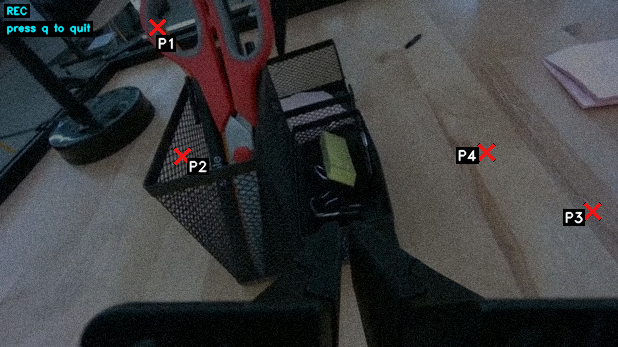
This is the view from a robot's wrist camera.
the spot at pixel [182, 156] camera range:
164 millimeters
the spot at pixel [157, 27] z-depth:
179 millimeters
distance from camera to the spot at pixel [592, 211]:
171 millimeters
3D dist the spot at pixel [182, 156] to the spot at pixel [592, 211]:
225 millimeters
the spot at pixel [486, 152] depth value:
219 millimeters
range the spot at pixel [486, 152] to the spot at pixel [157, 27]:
226 millimeters
